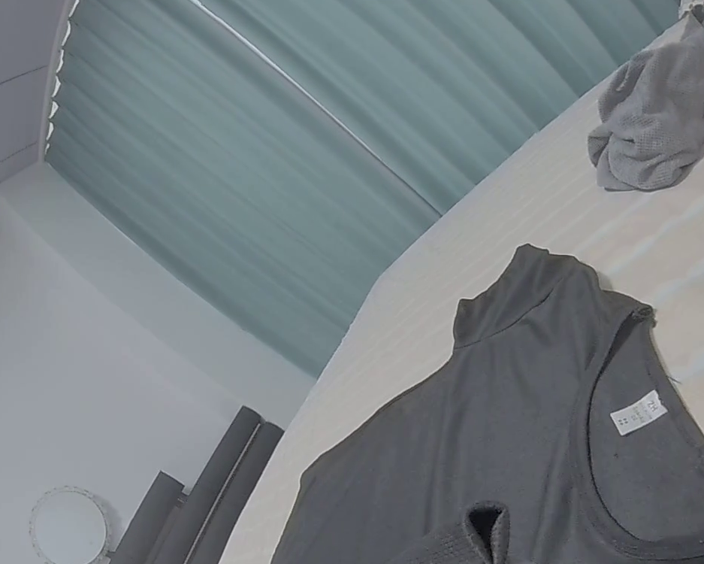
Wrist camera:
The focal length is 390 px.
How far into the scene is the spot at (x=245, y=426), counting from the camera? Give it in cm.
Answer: 239.6 centimetres
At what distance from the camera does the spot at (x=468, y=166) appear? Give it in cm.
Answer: 167.0 centimetres
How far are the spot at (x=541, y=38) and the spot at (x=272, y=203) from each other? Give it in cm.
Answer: 149.9 centimetres
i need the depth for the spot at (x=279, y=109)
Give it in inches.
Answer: 74.2 inches
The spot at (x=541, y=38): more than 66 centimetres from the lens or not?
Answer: yes
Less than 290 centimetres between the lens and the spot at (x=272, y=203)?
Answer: yes
